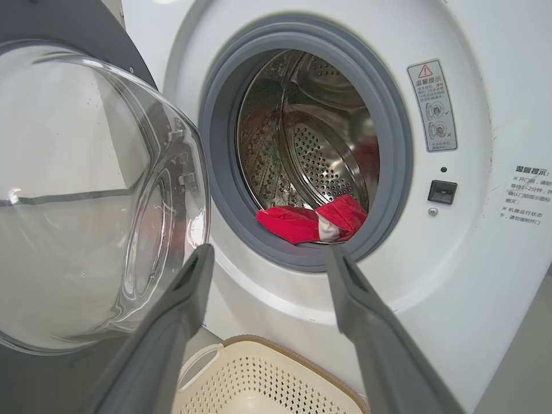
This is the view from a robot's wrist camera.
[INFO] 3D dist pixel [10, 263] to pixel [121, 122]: 140 millimeters
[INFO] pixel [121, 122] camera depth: 241 millimeters
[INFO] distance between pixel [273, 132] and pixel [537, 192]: 514 millimeters
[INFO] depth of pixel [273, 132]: 663 millimeters
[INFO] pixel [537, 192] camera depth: 225 millimeters
